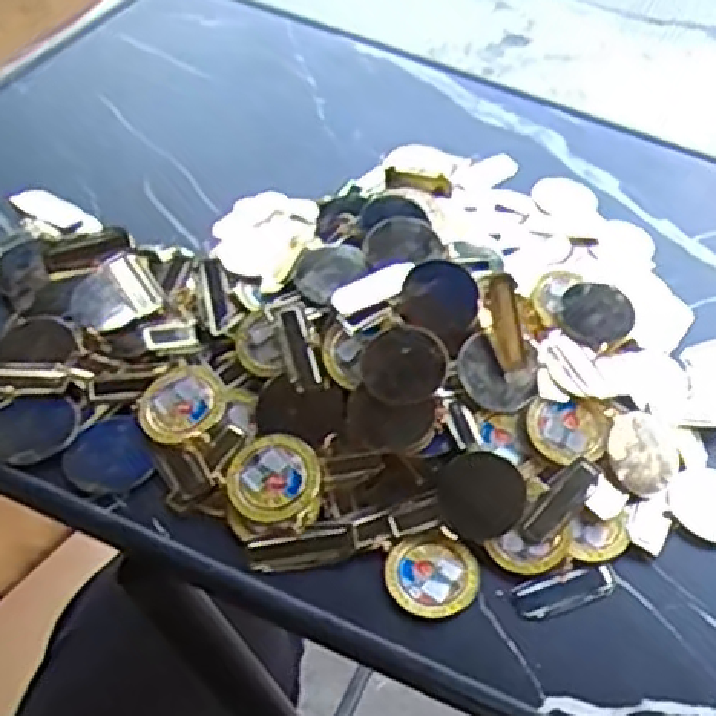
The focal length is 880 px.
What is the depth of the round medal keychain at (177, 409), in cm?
38.8
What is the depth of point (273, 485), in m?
0.362
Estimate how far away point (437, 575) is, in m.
0.353
